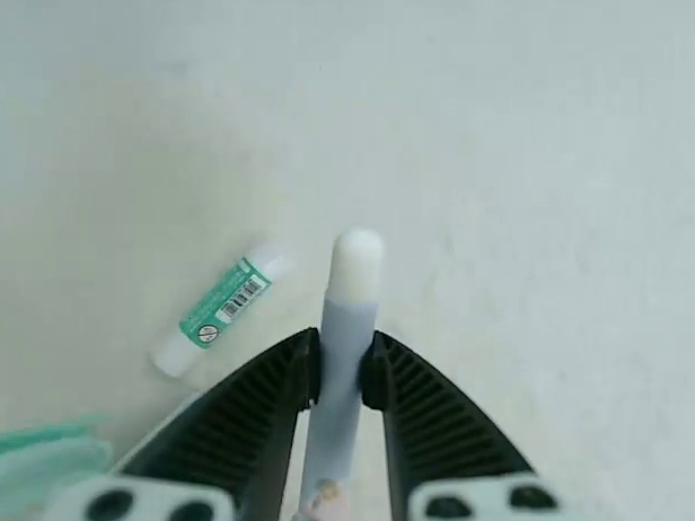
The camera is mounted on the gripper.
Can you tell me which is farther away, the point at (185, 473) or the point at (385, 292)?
The point at (385, 292)
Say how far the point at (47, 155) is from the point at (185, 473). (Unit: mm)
Approximately 248 mm
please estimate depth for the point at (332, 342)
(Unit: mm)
Approximately 134 mm
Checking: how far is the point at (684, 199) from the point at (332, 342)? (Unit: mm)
Approximately 208 mm
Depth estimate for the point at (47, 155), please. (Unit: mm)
Approximately 275 mm
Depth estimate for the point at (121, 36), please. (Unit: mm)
Approximately 271 mm
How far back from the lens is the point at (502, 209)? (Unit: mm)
Approximately 252 mm
